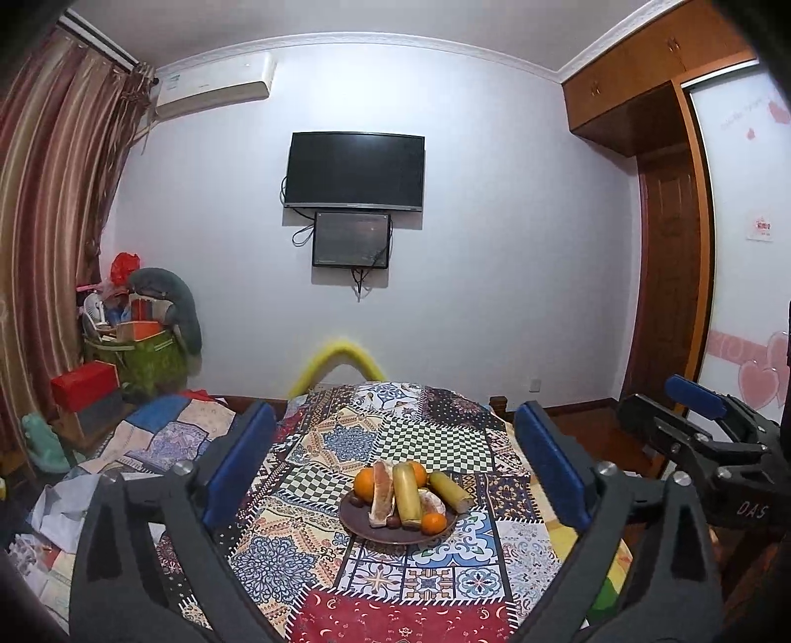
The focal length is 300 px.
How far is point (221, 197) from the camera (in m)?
1.44
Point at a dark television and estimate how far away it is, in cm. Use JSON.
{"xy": [354, 171], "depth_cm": 144.0}
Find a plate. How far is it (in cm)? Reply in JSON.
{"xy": [355, 527], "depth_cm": 37.6}
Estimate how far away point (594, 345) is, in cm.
188.4
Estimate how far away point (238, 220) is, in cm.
147.8
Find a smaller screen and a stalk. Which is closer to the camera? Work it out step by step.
Smaller screen: pixel (352, 240), depth: about 150.1 cm
Stalk: pixel (406, 496), depth: about 41.6 cm
Comparison: 41.6 < 150.1
Closer: stalk
